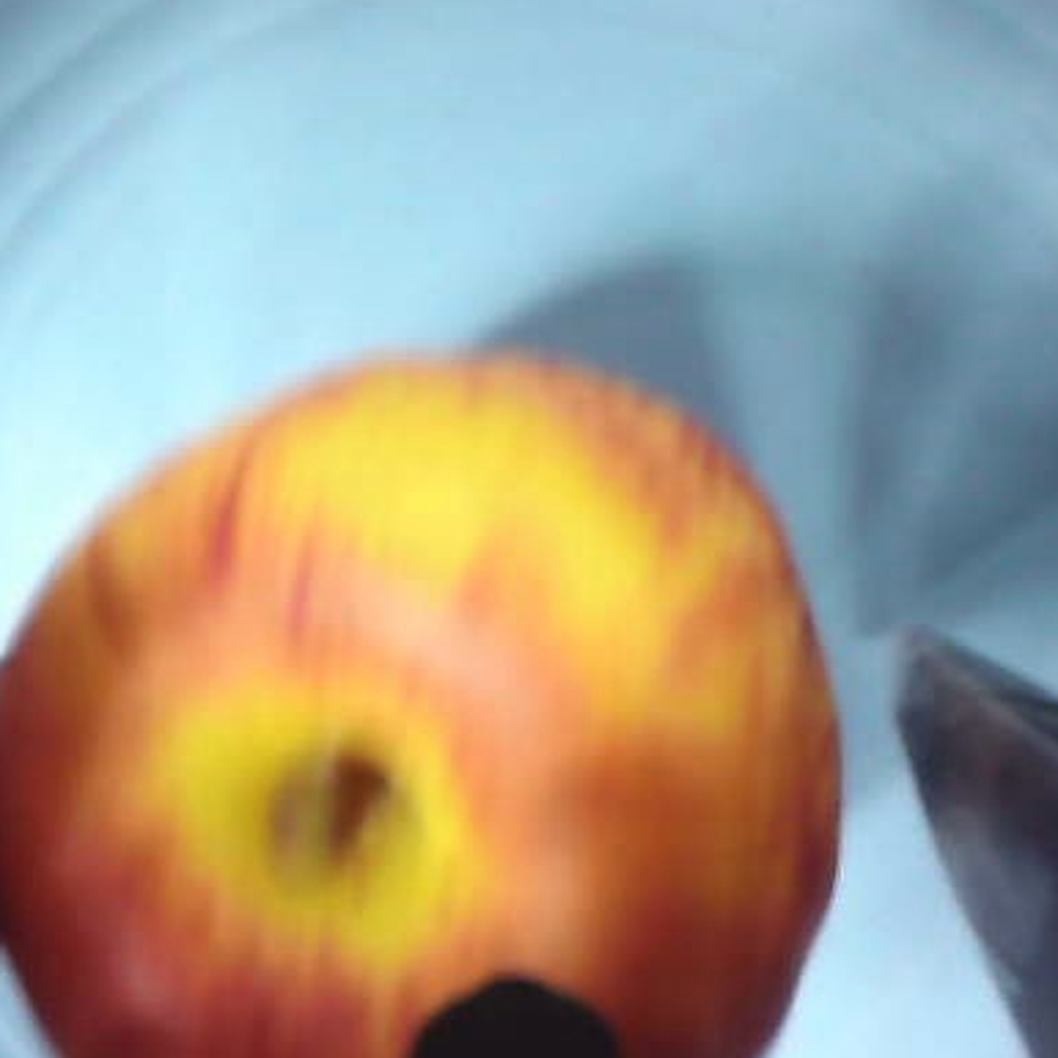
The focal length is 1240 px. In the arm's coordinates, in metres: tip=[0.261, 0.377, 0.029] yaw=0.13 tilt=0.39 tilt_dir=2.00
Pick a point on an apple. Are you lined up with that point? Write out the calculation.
Apple: pixel (416, 784)
Where the gripper would land: (493, 661)
Error right in the image ≈ 0.001 m
Error up in the image ≈ 0.002 m
Image right, in the arm's axes = (cos(yaw), sin(yaw)) = (cos(0.13), sin(0.13)) = (0.992, 0.130)
Image up, in the arm's axes = (-sin(yaw), cos(yaw)) = (-0.130, 0.992)
Move = error right × image right + error up × image up = 0.001 × (0.992, 0.130) + 0.002 × (-0.130, 0.992) = (0.001, 0.002) m
Target = tip + move = (0.261, 0.377) + (0.001, 0.002) = (0.262, 0.379) m
Distance to move = √(0.001² + 0.002²) = 0.002 m
Lined up (within 0.02 m)? 0.002 < 0.02, so yes
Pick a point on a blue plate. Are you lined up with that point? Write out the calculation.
Blue plate: pixel (416, 67)
Where the gripper would land: (493, 661)
Error right in the image ≈ -0.010 m
Error up in the image ≈ 0.067 m
Image right, in the arm's axes = (cos(yaw), sin(yaw)) = (cos(0.13), sin(0.13)) = (0.992, 0.130)
Image up, in the arm's axes = (-sin(yaw), cos(yaw)) = (-0.130, 0.992)
Move = error right × image right + error up × image up = -0.010 × (0.992, 0.130) + 0.067 × (-0.130, 0.992) = (-0.019, 0.065) m
Target = tip + move = (0.261, 0.377) + (-0.019, 0.065) = (0.242, 0.442) m
Distance to move = √((-0.019)² + 0.065²) = 0.068 m
Lined up (within 0.02 m)? 0.068 ≥ 0.02, so no
